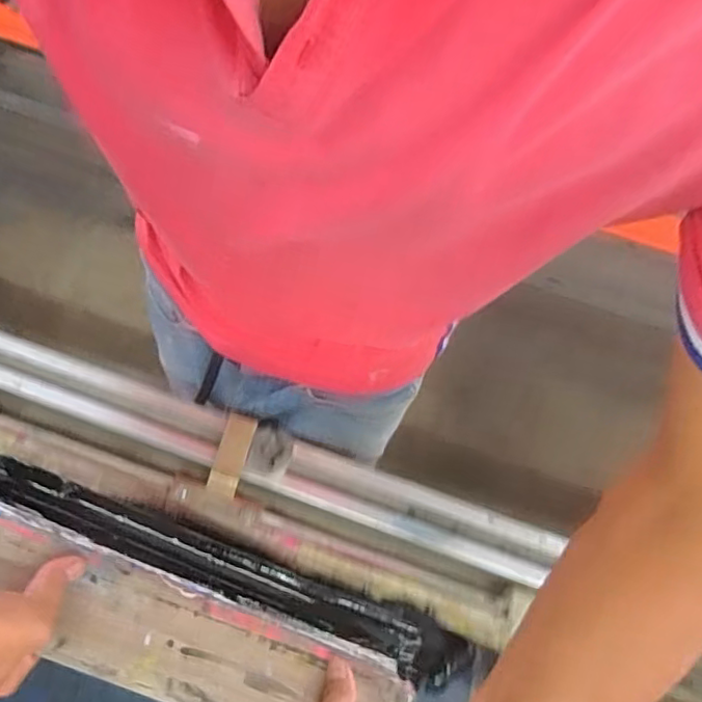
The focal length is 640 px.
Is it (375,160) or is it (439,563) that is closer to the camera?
(375,160)

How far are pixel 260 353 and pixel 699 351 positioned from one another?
37.7cm

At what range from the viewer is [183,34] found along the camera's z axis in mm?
240

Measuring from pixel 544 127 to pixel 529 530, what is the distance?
1.410 ft

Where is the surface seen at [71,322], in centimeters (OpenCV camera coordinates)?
(-68.4, -6.7, 146.7)

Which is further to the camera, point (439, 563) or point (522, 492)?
point (522, 492)

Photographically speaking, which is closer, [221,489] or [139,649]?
[139,649]

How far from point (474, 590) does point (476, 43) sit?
0.462 metres

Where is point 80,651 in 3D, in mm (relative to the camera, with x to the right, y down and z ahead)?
(-175, 195, 364)

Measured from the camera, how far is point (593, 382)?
5.482 feet

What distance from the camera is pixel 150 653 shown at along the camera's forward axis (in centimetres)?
38.5

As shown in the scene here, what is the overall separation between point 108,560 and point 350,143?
0.319 meters

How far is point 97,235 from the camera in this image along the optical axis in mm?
1592

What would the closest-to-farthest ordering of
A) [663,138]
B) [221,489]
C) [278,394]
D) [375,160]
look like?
[663,138] < [375,160] < [221,489] < [278,394]

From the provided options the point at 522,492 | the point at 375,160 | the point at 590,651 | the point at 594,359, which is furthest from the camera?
the point at 594,359

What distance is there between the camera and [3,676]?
32.5cm

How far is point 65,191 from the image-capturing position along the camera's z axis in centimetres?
161.6

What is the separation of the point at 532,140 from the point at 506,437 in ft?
4.396

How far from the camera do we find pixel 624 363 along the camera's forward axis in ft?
5.568

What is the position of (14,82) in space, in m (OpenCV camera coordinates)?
(-0.879, -0.685, 1.618)

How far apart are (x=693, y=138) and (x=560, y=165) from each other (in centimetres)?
3.9

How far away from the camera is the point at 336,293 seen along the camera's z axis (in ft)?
1.510

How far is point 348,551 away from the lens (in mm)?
550
